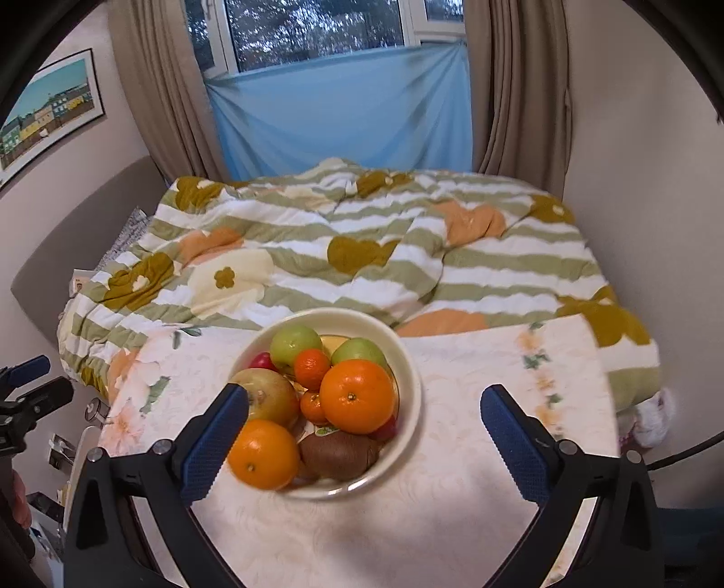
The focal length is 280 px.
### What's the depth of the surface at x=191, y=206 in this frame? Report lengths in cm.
88.1 centimeters.

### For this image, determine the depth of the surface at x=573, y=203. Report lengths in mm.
867 millimeters or so.

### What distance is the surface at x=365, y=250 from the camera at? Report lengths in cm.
Roughly 67.7 centimeters from the viewpoint.

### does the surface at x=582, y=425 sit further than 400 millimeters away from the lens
No

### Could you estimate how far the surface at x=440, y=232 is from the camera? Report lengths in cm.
Its depth is about 68.1 centimeters.

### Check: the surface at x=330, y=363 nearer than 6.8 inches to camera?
No

